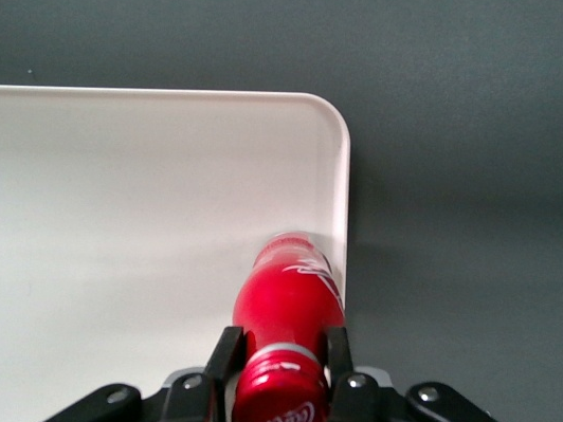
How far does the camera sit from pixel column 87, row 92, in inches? 10.8 in
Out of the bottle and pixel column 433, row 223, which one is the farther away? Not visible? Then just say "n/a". pixel column 433, row 223
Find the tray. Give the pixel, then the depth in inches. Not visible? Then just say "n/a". column 121, row 208, 11.2 in
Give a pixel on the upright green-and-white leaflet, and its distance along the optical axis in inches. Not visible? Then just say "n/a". n/a
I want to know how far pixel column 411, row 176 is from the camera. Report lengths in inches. 11.2 in
